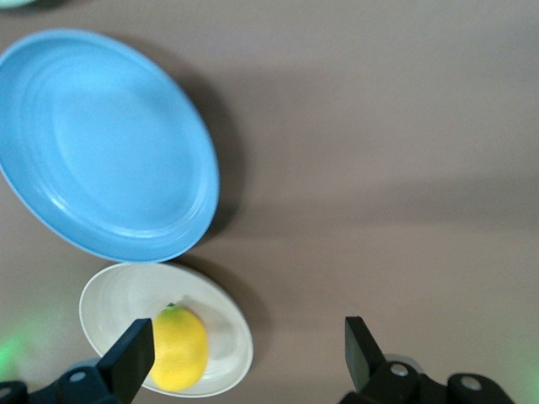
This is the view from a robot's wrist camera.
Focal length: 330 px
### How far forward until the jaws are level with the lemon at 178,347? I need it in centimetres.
14.5

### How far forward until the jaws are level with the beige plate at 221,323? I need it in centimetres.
17.6

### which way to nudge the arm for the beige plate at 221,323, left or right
left

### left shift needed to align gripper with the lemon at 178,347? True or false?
True

